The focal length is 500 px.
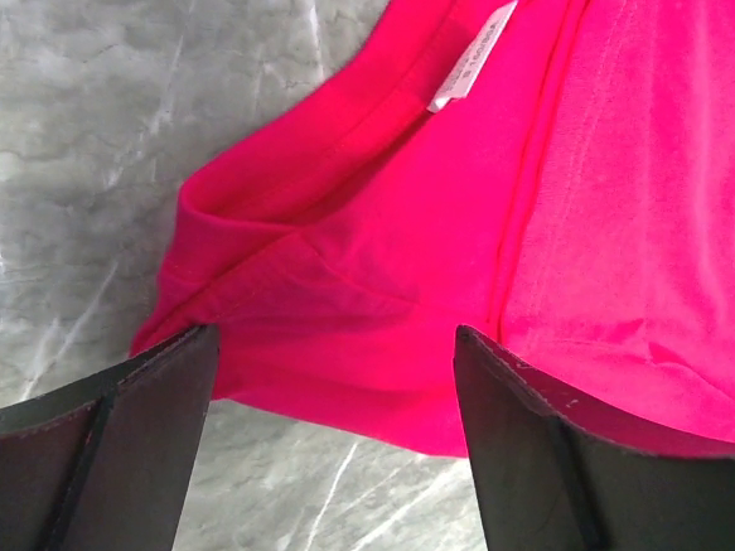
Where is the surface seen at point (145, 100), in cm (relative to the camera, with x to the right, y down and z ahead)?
(-5.5, -4.4, 12.1)

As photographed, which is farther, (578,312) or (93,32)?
(578,312)

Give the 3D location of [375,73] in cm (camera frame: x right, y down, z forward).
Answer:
(0.2, -5.9, 14.5)

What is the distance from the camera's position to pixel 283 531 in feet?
0.68

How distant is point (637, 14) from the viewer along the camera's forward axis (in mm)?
179

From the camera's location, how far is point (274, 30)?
0.13 meters

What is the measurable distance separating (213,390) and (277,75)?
0.324 feet

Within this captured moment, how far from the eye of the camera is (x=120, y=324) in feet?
0.46

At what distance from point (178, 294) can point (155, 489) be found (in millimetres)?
56

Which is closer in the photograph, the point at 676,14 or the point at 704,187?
the point at 676,14

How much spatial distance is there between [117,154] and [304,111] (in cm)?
5.1

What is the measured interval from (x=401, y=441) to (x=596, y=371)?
12.7 centimetres

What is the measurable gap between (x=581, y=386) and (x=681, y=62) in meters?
0.16

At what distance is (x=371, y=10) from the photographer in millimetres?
140

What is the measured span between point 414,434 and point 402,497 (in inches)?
1.87

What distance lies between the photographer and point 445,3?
145 millimetres

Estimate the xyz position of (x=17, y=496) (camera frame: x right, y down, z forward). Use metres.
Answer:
(-0.045, 0.029, 0.062)

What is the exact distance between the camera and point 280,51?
132mm

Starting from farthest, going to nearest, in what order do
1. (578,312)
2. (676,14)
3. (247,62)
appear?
(578,312), (676,14), (247,62)

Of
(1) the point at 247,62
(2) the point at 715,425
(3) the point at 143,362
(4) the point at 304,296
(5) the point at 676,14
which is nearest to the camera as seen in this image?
(3) the point at 143,362

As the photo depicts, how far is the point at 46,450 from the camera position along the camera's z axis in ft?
0.22

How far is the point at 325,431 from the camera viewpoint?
0.20 metres

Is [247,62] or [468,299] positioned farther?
[468,299]
